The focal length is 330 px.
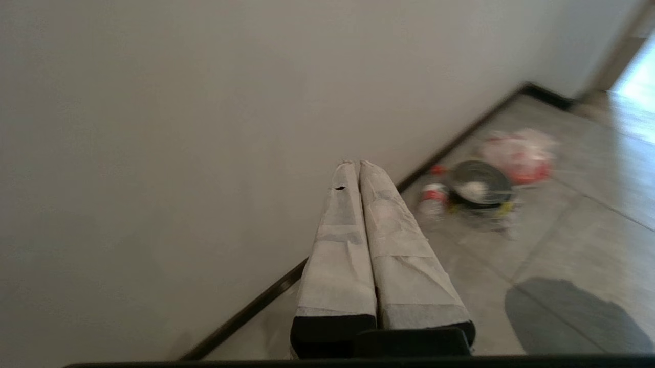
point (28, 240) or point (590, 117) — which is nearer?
point (28, 240)

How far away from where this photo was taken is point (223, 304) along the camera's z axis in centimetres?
70.4

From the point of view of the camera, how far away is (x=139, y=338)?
54.7 cm

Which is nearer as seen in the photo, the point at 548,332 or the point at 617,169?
the point at 548,332

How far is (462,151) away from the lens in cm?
109.8

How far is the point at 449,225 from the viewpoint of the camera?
91.1 centimetres

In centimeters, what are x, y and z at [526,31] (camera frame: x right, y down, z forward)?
(59.0, -46.8, 97.3)

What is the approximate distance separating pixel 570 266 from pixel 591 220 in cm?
18.5

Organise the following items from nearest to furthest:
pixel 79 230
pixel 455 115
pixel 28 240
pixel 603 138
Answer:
1. pixel 28 240
2. pixel 79 230
3. pixel 455 115
4. pixel 603 138

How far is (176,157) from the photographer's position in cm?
44.5

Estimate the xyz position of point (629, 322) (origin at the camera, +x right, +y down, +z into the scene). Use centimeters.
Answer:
(66.7, 29.1, 73.0)

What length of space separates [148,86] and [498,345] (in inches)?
31.39

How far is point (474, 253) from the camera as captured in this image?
85.0cm

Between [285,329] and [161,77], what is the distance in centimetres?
58.4

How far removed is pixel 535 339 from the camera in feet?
2.34

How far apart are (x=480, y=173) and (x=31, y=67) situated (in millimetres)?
984

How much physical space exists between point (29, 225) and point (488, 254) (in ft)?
2.93

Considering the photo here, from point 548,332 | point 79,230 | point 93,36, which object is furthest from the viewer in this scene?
point 548,332

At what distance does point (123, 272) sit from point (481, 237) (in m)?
0.81

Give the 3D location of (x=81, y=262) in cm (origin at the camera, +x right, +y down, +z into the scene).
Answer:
(-31.1, 9.2, 41.9)

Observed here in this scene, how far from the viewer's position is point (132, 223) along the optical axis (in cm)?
45.4

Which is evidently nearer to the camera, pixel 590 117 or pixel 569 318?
pixel 569 318

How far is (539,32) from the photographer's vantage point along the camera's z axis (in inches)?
41.29
